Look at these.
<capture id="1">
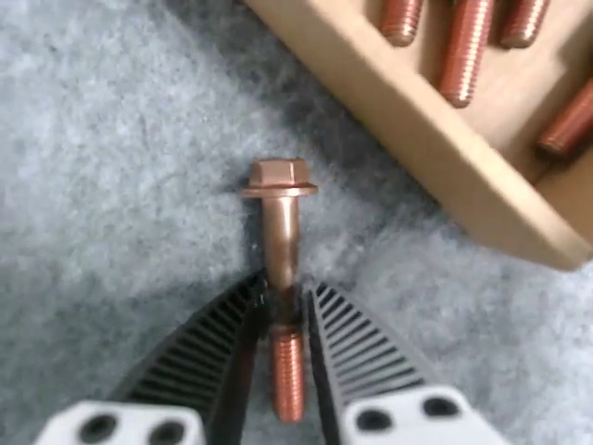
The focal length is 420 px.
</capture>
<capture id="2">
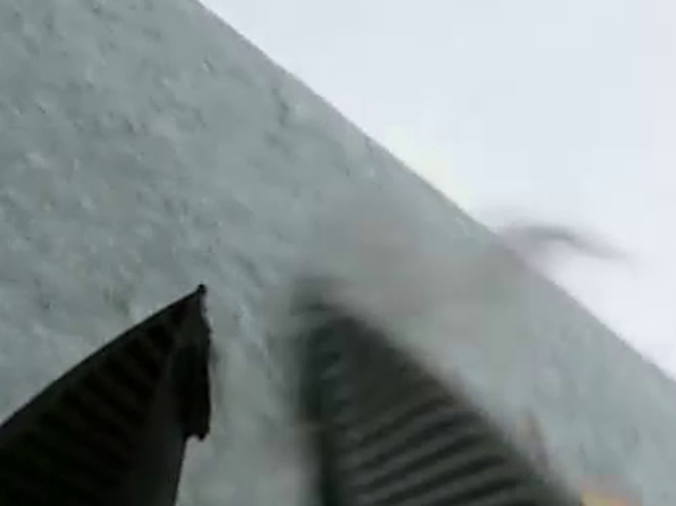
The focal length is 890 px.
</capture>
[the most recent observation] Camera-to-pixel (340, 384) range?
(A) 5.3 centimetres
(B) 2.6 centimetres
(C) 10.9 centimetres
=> C
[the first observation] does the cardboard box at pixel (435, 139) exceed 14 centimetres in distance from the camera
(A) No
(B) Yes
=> A
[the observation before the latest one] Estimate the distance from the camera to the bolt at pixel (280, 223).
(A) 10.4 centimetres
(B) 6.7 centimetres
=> A
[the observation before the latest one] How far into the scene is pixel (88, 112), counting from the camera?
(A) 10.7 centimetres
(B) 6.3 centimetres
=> A
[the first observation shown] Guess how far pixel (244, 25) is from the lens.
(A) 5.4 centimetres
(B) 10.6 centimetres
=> B
